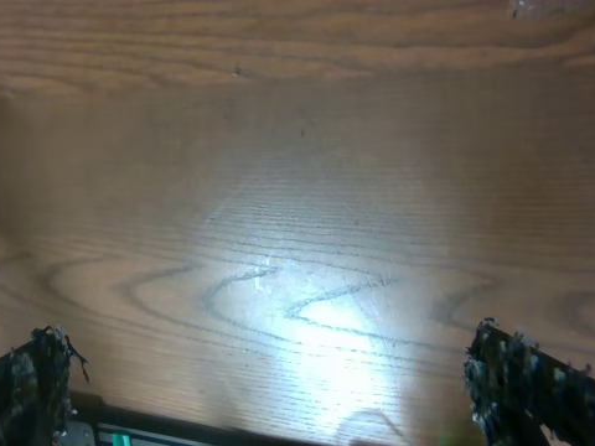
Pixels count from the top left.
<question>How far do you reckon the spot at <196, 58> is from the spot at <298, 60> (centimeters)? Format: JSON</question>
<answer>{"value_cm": 10}</answer>
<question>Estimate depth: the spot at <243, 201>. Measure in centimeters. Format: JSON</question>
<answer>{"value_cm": 39}</answer>
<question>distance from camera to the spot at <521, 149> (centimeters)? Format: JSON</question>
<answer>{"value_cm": 34}</answer>
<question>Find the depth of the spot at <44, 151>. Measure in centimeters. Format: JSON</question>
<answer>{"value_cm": 42}</answer>
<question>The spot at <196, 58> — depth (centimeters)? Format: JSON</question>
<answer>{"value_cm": 37}</answer>
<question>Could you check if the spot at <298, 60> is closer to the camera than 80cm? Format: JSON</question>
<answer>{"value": true}</answer>
